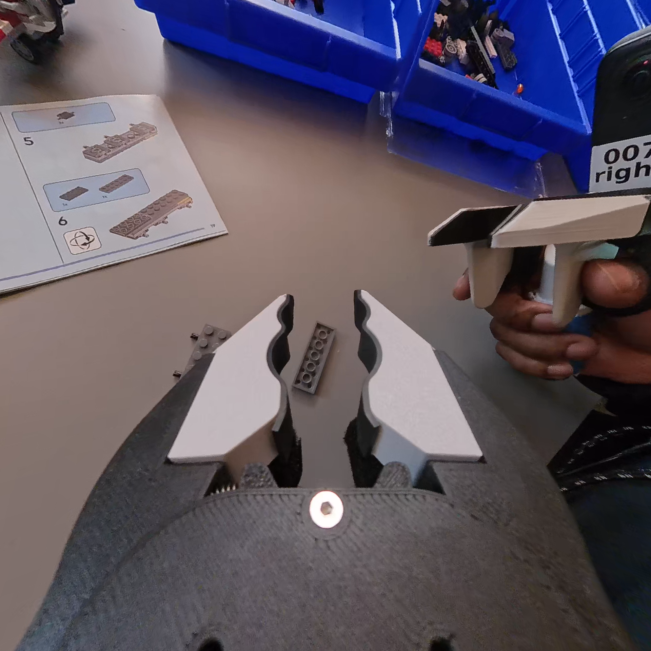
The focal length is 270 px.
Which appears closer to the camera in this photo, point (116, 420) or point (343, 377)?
point (116, 420)

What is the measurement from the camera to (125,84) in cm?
20.7

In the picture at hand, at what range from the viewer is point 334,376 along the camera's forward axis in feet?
0.622

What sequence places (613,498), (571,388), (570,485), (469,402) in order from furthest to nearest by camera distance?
1. (571,388)
2. (570,485)
3. (613,498)
4. (469,402)

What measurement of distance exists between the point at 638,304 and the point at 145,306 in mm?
260

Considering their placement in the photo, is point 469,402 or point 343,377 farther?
point 343,377

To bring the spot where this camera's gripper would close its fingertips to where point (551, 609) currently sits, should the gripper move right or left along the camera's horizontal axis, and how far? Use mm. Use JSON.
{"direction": "right", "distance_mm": 33}

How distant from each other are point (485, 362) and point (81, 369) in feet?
0.915

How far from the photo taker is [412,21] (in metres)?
0.213

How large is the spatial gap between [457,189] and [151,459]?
327 millimetres

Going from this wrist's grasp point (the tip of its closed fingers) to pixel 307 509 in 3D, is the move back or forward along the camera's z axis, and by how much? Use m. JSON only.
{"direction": "back", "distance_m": 0.102}

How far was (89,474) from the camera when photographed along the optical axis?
0.139 metres

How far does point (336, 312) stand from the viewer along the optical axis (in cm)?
20.4

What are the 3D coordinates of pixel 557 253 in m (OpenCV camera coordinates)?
(0.101, -0.031, 0.119)

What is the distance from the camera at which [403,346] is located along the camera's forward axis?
97 mm

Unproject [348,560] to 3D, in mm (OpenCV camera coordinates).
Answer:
(4, 38, 44)

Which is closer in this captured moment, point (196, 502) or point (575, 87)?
point (196, 502)

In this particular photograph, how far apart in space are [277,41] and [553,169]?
1.129 feet

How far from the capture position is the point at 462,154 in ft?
0.974

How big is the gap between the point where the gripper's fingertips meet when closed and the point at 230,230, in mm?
98

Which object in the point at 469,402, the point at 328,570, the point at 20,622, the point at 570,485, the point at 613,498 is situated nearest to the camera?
the point at 328,570

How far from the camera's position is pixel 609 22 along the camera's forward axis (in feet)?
0.885

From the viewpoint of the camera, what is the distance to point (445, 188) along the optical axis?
27.5 cm

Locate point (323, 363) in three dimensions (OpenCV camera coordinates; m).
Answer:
(-0.001, 0.026, 0.188)

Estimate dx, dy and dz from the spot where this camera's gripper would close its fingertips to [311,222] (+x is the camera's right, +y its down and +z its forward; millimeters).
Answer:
(-11, -67, 68)

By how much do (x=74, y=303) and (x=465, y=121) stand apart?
0.354 m

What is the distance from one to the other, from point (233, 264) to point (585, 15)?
45.7 centimetres
